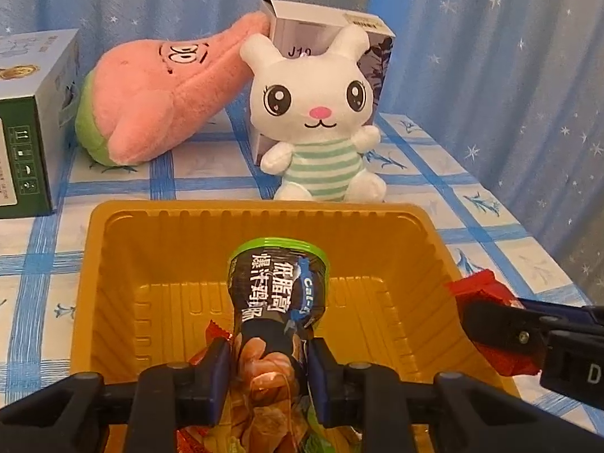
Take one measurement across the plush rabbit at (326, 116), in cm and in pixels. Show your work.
Actual span ≈ 11.7 cm
Edge pixels: (253, 125), (371, 111)
Span in pixels = √((371 − 253)² + (125 − 111)²) = 119 px
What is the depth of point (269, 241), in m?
0.187
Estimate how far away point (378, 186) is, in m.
0.396
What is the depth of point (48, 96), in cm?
34.2
